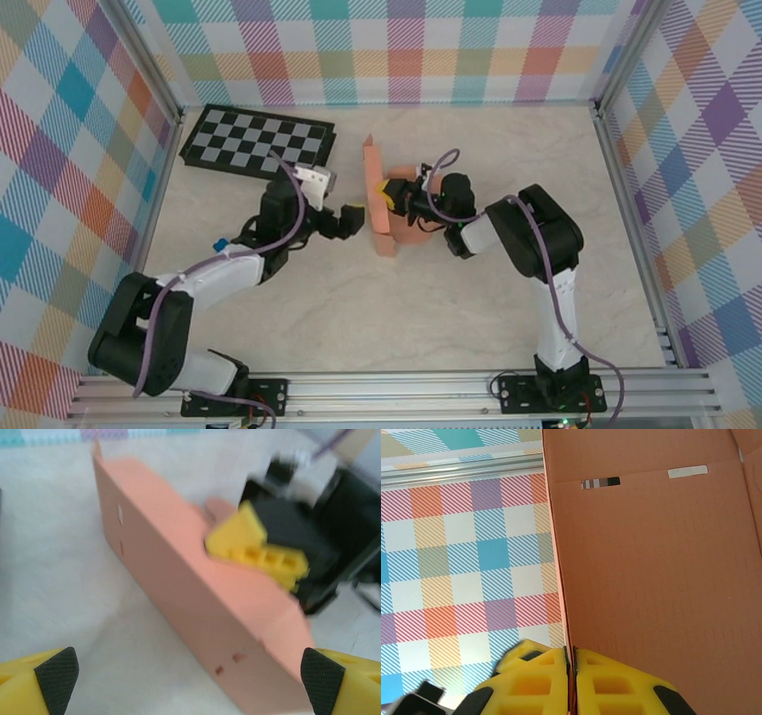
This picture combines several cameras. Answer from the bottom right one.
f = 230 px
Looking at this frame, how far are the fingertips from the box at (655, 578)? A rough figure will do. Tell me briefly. The distance separating the box at (655, 578) from the fingertips is 6 cm.
